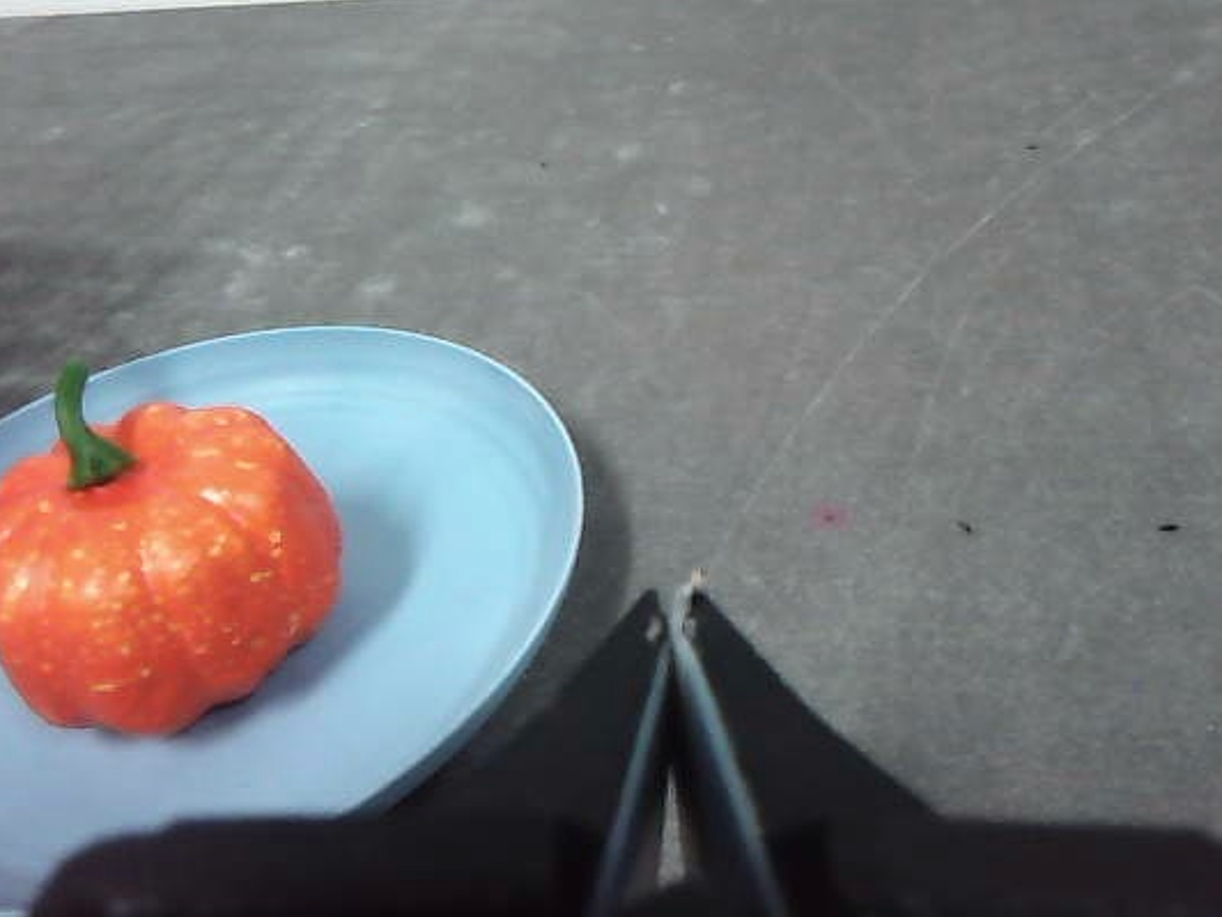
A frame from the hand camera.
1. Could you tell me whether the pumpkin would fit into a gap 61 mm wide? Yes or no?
No.
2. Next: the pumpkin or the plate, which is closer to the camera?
That's the pumpkin.
